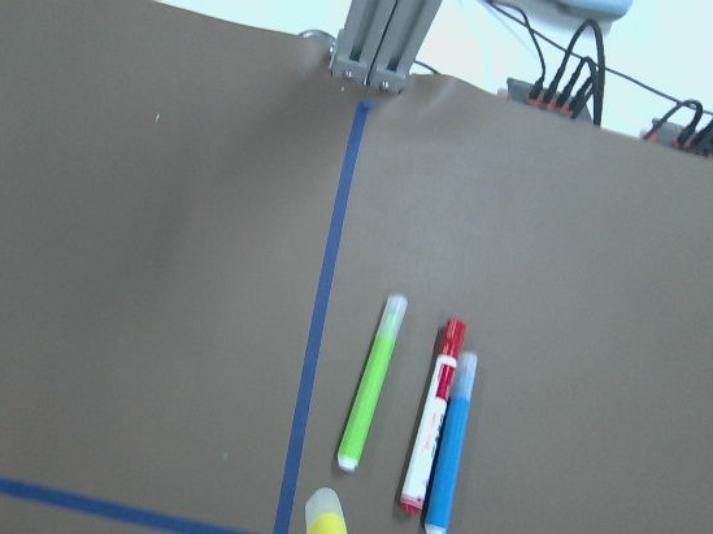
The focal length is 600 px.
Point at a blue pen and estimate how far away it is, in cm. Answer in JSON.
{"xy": [443, 487], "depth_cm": 42.9}
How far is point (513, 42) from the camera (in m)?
0.676
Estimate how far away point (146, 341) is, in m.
0.438
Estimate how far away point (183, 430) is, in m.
0.424
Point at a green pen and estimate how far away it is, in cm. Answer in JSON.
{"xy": [356, 432], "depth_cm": 42.8}
